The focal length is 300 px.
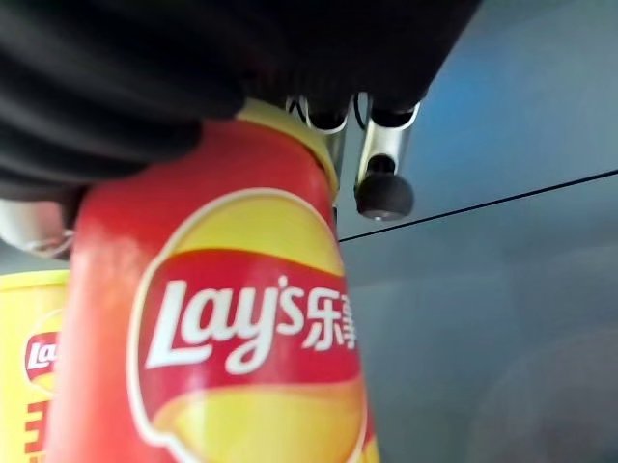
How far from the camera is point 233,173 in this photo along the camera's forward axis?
6.3cm

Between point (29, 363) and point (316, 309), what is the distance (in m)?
0.165

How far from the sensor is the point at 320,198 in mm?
74

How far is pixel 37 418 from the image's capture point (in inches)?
5.59

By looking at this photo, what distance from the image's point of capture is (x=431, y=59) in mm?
68

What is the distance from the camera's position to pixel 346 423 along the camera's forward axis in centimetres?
5.7

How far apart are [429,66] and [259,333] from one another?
0.070m

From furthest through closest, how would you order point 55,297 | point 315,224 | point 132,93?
1. point 55,297
2. point 315,224
3. point 132,93

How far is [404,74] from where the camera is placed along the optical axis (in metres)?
0.071

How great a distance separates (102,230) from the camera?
0.199ft

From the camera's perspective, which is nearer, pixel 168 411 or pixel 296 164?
pixel 168 411

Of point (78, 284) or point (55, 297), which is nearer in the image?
point (78, 284)

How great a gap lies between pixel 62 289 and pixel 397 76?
183mm

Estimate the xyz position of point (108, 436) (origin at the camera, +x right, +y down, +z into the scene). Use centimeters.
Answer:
(-3.0, 3.0, 4.9)

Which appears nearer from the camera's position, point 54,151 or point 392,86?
point 54,151

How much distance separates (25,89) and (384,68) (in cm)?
6.6

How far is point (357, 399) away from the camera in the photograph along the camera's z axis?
0.062 m

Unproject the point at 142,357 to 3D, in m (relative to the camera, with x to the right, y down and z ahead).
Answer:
(-0.025, 0.019, 0.051)

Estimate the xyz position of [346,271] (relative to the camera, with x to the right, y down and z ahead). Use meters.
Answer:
(0.045, 0.022, 0.264)

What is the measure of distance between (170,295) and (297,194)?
0.110 feet

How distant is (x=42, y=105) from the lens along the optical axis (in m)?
0.046

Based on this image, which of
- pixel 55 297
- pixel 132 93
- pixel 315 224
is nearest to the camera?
pixel 132 93
